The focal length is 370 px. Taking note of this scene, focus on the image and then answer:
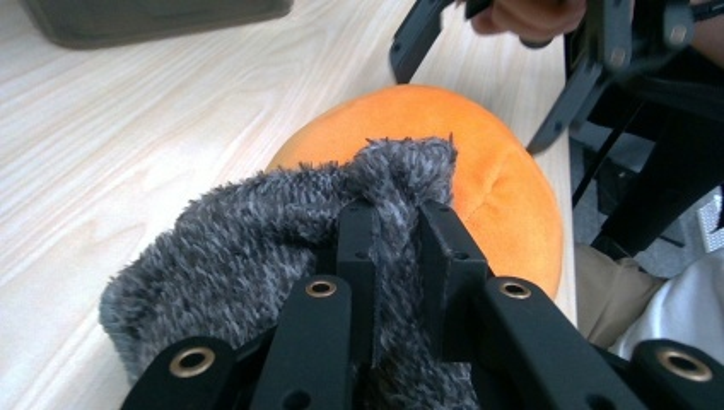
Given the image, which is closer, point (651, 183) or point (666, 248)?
point (651, 183)

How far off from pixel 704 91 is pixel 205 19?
41.6 centimetres

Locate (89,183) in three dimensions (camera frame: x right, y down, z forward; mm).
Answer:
(-146, -12, 197)

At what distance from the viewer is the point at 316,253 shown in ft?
0.32

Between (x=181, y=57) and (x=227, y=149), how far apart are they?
0.10 metres

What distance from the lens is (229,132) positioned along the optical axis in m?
0.24

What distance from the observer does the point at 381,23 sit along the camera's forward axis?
1.212ft

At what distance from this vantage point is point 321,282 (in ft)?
0.23

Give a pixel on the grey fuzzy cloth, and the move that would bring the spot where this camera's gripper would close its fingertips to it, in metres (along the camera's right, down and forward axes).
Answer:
[282, 231], offset (-0.030, -0.001, -0.017)

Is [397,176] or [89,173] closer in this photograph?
[397,176]

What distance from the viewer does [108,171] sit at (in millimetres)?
204

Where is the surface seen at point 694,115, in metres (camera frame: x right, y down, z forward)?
(0.339, -0.092, 0.376)

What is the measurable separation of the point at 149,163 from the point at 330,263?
17.0cm

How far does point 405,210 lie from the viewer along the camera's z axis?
94 mm

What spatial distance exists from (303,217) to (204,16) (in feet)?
0.88

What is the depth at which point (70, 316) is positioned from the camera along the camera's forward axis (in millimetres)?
157

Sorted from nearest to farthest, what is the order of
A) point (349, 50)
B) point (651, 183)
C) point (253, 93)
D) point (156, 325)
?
point (156, 325) → point (253, 93) → point (349, 50) → point (651, 183)

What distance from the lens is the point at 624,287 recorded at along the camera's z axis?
0.35 m
